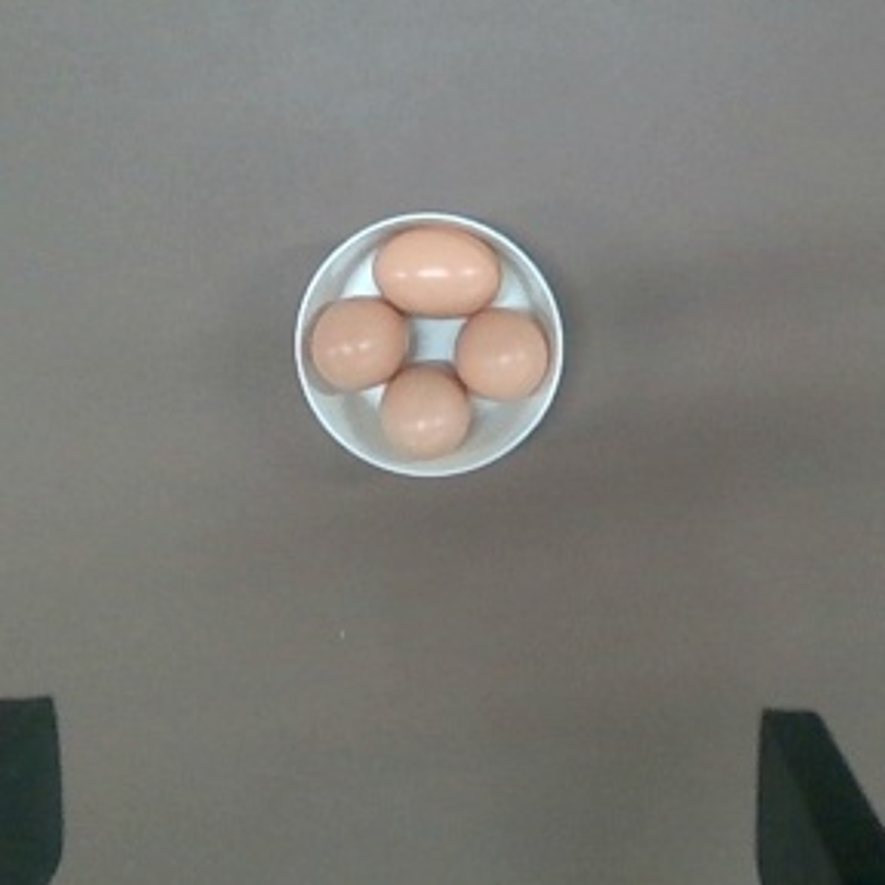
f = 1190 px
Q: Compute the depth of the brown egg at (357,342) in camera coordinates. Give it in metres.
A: approx. 0.52 metres
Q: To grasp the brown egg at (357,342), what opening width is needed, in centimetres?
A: approx. 4 centimetres
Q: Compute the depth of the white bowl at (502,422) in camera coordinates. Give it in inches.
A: approx. 21 inches
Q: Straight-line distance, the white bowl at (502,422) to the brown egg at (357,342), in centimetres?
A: approx. 8 centimetres
